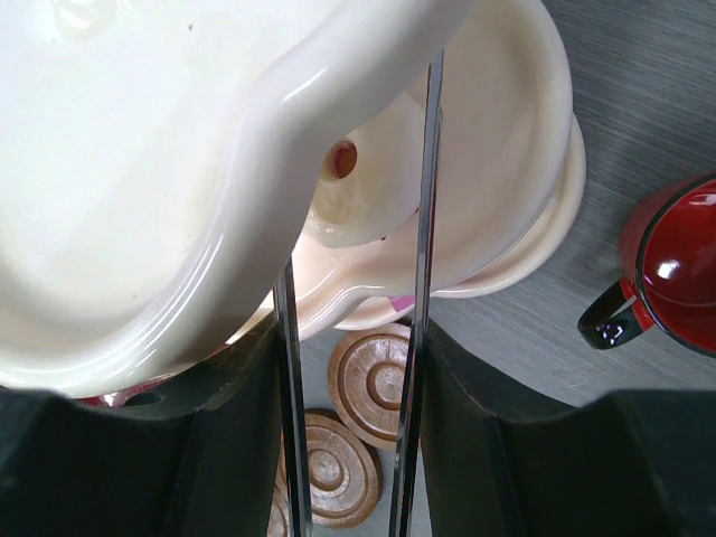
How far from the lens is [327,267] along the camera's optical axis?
0.660 feet

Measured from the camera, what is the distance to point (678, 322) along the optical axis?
8.91 inches

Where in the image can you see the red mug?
(671, 263)

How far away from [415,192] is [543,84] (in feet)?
0.21

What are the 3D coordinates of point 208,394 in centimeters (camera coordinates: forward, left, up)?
(7.8, 2.7, -2.3)

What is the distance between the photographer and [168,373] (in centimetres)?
10.0

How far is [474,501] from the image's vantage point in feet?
0.23

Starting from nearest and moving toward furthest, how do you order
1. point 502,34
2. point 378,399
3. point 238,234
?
point 238,234 → point 502,34 → point 378,399

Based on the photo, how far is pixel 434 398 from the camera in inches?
4.09

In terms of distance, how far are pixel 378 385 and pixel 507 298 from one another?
4.89 inches

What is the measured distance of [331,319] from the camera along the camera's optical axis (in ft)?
0.66

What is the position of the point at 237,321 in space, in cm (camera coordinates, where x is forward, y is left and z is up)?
(10.3, 2.9, -1.3)

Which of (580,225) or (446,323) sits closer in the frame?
(580,225)

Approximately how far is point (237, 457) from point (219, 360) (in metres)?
0.02

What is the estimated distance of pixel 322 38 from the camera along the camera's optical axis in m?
0.08

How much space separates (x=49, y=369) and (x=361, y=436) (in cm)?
30.0

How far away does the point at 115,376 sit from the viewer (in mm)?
95

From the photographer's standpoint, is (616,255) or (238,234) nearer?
(238,234)
